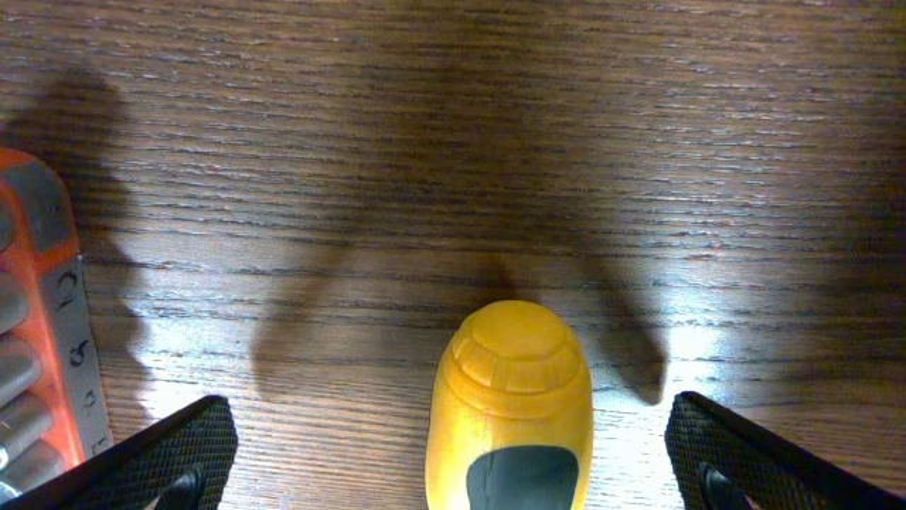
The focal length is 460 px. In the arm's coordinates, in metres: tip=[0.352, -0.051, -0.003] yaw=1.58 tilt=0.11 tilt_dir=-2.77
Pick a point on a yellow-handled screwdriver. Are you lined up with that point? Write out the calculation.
Yellow-handled screwdriver: at (510, 412)
Spot straight below the gripper: (450, 418)
Gap right in the picture ≈ 0.010 m
Gap up in the picture ≈ 0.019 m
Picture right, in the arm's axes = (cos(yaw), sin(yaw)) = (cos(1.58), sin(1.58)) = (-0.009, 1.000)
Picture up, in the arm's axes = (-sin(yaw), cos(yaw)) = (-1.000, -0.009)
Move = gap right × picture right + gap up × picture up = 0.010 × (-0.009, 1.000) + 0.019 × (-1.000, -0.009) = (-0.019, 0.010) m
Goal = tip + move = (0.352, -0.051) + (-0.019, 0.010) = (0.333, -0.041) m
Distance to move = √((-0.019)² + 0.010²) = 0.021 m
Lined up (within 0.02 m)? 0.021 ≥ 0.02, so no
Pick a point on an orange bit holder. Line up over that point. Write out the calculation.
Orange bit holder: at (36, 326)
Spot straight below the gripper: (450, 418)
Gap right in the picture ≈ -0.078 m
Gap up in the picture ≈ 0.022 m
Picture right, in the arm's axes = (cos(yaw), sin(yaw)) = (cos(1.58), sin(1.58)) = (-0.009, 1.000)
Picture up, in the arm's axes = (-sin(yaw), cos(yaw)) = (-1.000, -0.009)
Move = gap right × picture right + gap up × picture up = -0.078 × (-0.009, 1.000) + 0.022 × (-1.000, -0.009) = (-0.021, -0.078) m
Goal = tip + move = (0.352, -0.051) + (-0.021, -0.078) = (0.331, -0.129) m
Distance to move = √((-0.021)² + (-0.078)²) = 0.081 m
Lined up before the move (within 0.02 m)? 0.081 ≥ 0.02, so no
